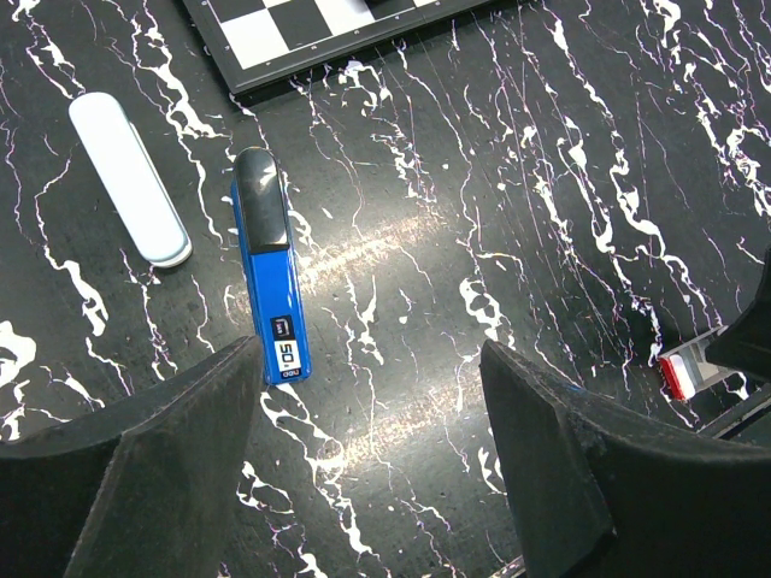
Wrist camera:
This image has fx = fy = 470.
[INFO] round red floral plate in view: No
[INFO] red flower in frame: No
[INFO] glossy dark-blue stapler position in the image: x=271, y=284
